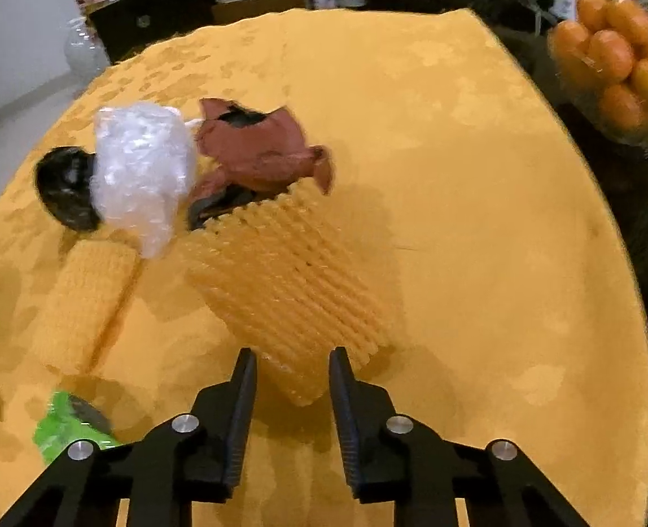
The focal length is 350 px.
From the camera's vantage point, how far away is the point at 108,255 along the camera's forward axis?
163 millimetres

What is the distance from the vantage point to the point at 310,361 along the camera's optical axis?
12.5cm

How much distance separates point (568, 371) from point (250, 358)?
138 mm

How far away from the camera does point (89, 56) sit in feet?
4.04

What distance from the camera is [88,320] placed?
5.62 inches

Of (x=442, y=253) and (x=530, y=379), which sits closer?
(x=530, y=379)

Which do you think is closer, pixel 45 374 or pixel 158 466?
pixel 158 466

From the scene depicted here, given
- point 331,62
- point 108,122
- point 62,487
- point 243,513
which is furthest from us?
point 331,62

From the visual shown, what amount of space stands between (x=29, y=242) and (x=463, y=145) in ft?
1.07

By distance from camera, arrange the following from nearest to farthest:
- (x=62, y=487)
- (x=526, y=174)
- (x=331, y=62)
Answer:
(x=62, y=487) → (x=526, y=174) → (x=331, y=62)

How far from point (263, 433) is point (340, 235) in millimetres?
85

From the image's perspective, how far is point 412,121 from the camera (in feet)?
0.77

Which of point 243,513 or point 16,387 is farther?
point 16,387

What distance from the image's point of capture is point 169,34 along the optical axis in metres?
1.03

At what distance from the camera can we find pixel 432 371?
134 mm

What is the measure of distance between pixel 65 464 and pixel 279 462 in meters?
0.08

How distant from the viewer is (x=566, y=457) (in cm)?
10.3

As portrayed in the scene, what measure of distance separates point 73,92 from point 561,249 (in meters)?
2.20

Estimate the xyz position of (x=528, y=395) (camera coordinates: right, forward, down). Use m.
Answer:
(0.089, 0.122, 0.055)

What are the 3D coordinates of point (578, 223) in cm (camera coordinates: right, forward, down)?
(15.4, 16.8, -2.5)

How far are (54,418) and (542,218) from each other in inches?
10.57

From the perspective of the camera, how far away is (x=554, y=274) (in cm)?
15.3

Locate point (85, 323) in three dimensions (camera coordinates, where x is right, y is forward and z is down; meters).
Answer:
(-0.118, 0.141, 0.029)
